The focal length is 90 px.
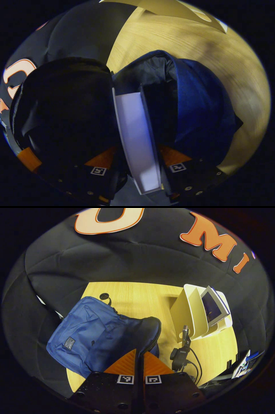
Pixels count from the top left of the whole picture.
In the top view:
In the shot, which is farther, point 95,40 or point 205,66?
point 95,40

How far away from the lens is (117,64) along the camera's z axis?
1.153 ft

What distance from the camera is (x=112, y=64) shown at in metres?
0.388

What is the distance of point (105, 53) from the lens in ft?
1.337

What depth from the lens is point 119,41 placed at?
31.9cm

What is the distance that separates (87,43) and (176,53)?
0.385 meters

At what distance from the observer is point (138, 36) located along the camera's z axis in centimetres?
22.5

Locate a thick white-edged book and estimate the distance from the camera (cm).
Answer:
(134, 134), 9.1 cm

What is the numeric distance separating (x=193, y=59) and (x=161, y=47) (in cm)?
8.9

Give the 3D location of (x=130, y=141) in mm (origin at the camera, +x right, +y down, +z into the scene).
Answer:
(-7, 46, 88)

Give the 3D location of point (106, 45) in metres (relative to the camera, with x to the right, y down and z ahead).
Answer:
(-0.153, -0.342, 0.370)

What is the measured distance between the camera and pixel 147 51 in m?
0.211

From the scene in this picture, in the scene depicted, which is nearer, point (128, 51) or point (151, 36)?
point (151, 36)

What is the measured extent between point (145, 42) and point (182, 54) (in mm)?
130

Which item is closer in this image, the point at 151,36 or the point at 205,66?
the point at 205,66

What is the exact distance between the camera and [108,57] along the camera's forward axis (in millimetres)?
441

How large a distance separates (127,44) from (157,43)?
0.145 meters

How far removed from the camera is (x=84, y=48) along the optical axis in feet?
0.995
